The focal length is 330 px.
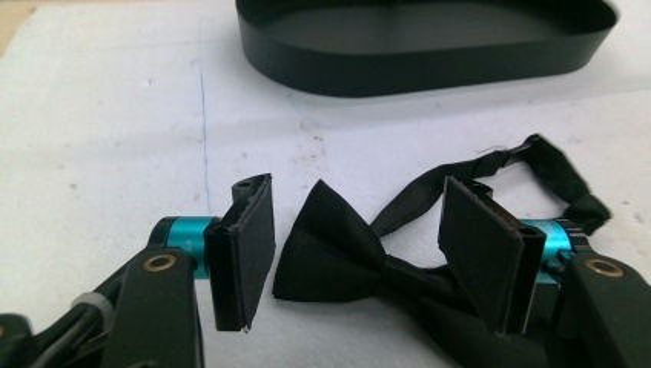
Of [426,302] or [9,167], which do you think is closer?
[426,302]

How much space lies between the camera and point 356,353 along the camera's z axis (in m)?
0.116

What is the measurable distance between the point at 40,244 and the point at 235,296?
4.64 inches

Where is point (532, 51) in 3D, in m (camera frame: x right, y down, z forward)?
(0.138, -0.089, 0.221)

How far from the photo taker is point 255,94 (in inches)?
8.36

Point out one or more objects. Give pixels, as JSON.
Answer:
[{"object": "black bow tie", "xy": [338, 249]}]

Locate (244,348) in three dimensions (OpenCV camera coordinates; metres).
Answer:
(-0.028, 0.057, 0.115)

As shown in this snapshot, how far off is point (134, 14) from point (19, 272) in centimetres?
23.6

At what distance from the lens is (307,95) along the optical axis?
214 mm

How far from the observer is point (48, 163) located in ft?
0.544

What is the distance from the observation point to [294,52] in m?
0.198

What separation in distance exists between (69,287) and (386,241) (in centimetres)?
12.6

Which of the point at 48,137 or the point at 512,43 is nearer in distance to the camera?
the point at 48,137

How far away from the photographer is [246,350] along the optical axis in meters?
0.114

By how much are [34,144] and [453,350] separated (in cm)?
21.8

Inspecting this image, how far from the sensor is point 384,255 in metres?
0.121

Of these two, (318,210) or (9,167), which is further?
(9,167)

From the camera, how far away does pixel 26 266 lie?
0.130 m
